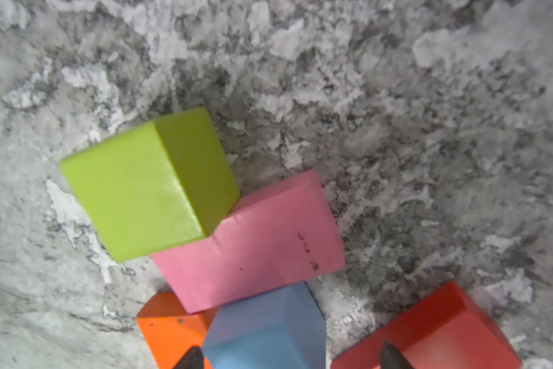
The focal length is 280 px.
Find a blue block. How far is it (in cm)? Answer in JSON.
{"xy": [265, 338], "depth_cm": 8.6}
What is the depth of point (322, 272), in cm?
9.1
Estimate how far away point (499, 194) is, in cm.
9.0
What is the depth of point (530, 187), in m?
0.088
